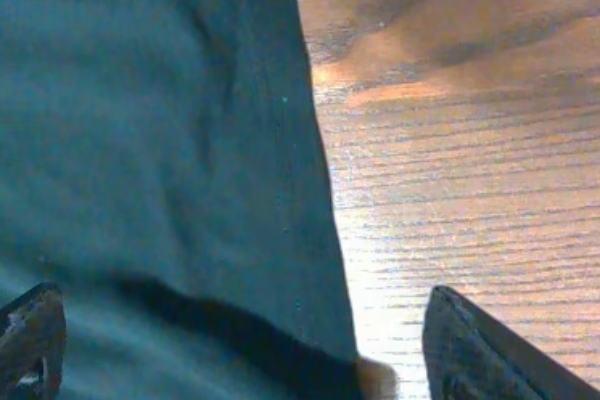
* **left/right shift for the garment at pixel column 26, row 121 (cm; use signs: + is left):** 9.4
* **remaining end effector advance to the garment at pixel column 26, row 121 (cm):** 13.3
